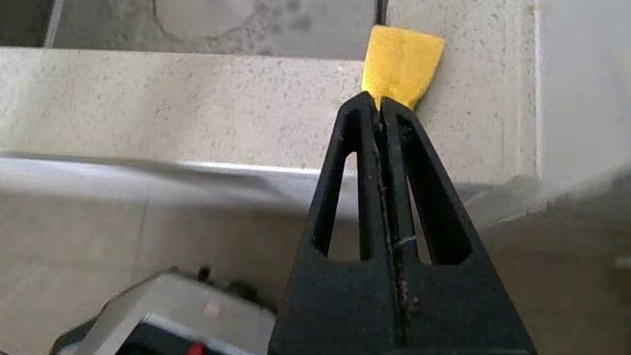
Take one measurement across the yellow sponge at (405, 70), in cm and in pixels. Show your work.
True size ≈ 6.0 cm
Opposite edges: (364, 62), (433, 76)
Size in pixels = √((433 - 364)² + (76 - 62)²) = 70 px
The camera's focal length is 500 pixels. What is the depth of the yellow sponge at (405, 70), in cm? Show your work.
Depth = focal length · true size / size in pixels = 500 · 6.0 / 70 = 42.9 cm
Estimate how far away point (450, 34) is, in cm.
44.3
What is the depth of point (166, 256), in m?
1.33
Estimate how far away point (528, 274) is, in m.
1.27
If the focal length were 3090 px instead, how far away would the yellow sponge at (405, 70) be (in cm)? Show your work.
Depth = focal length · true size / size in pixels = 3090 · 6.0 / 70 = 264.9 cm
